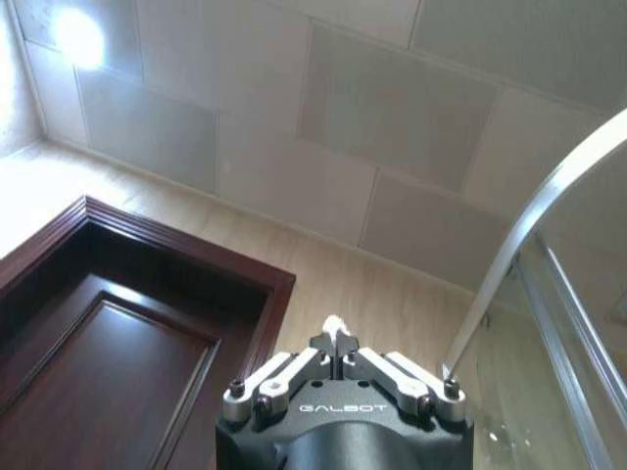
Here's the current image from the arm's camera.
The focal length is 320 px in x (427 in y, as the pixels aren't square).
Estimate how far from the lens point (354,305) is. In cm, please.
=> 113.8 centimeters
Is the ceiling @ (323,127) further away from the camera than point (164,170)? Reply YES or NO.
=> NO
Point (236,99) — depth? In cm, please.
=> 116.0 centimeters
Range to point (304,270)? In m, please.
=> 1.206 meters
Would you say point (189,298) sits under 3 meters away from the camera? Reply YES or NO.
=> YES
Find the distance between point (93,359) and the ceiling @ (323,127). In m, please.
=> 0.918 meters
